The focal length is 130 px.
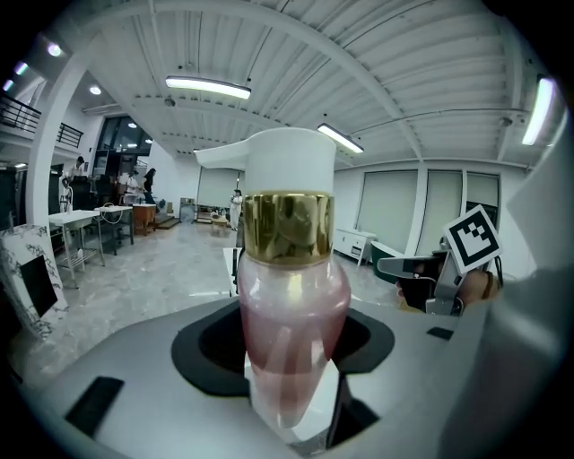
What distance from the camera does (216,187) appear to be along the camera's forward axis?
4.608m

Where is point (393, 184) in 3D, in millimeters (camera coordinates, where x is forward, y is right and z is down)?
(2856, 2799, -1227)

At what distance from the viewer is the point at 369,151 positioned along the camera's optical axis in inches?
113.24

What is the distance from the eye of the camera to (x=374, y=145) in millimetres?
2517

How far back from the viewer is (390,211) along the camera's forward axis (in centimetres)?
294.2

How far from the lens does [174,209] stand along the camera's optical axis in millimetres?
4523

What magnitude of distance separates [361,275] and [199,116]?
5010mm

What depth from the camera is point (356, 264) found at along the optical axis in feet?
10.267

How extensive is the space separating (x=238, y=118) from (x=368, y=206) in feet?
12.695

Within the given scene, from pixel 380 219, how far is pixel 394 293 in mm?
2044

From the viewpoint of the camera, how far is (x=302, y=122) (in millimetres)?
2320

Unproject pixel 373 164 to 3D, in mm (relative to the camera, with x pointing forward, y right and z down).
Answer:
(3246, 2531, -1926)

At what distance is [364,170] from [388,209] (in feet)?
4.579

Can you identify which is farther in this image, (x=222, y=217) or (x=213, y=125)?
(x=222, y=217)

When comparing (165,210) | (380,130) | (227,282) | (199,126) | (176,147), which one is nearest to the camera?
(227,282)

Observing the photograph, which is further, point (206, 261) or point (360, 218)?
point (360, 218)

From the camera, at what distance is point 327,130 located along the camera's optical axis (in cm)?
196.1
